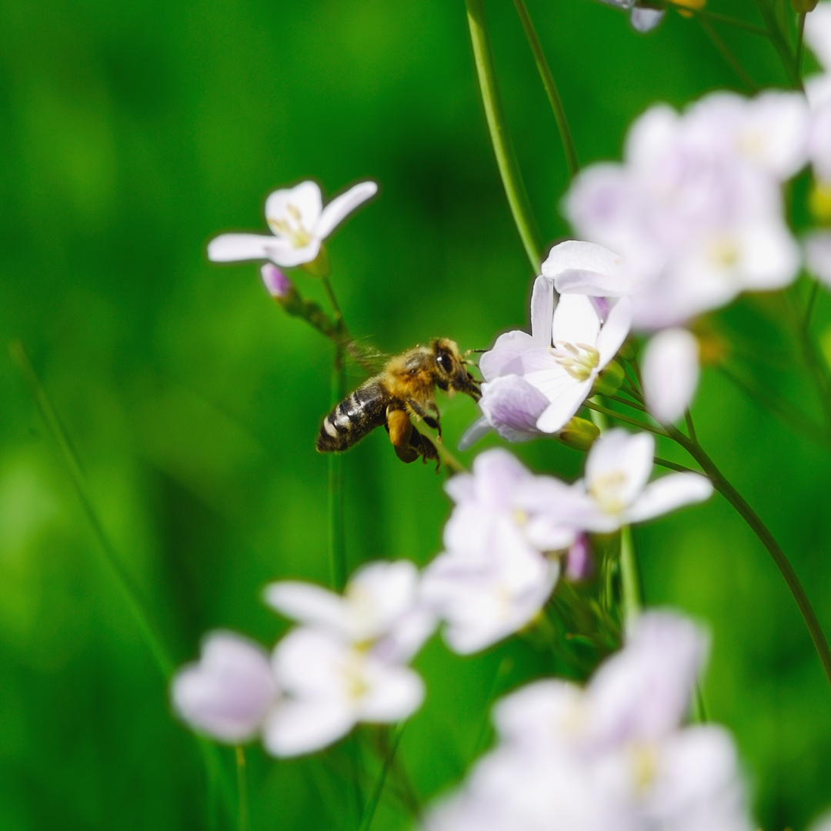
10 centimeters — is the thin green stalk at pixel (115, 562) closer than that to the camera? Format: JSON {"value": false}
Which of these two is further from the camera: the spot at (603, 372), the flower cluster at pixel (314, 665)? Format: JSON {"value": "spot at (603, 372)"}
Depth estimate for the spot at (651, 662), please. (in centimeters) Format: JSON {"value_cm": 9}
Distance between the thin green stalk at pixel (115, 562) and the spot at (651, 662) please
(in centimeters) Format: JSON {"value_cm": 6}
